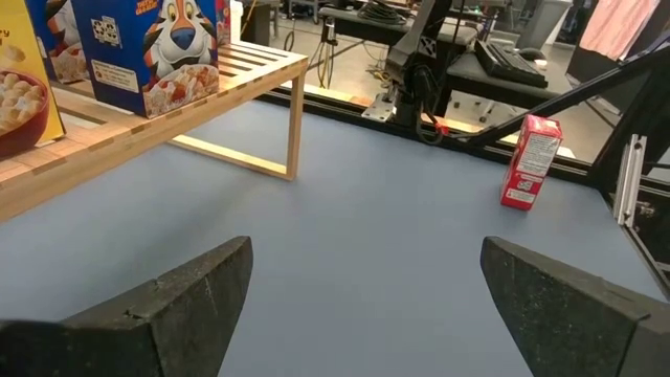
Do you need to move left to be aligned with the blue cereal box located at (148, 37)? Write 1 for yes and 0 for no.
1
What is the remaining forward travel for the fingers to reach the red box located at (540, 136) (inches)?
13.8 inches
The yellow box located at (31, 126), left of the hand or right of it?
Left
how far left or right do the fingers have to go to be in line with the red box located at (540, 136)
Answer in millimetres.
Right 258 millimetres
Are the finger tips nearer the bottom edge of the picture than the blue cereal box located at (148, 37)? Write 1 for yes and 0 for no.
1
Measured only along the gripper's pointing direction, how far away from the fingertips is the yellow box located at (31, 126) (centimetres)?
6.1 centimetres
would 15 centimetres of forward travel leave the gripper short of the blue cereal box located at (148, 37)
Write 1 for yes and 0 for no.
0
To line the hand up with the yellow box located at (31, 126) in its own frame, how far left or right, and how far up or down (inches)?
Left 6.0 inches / up 1.2 inches
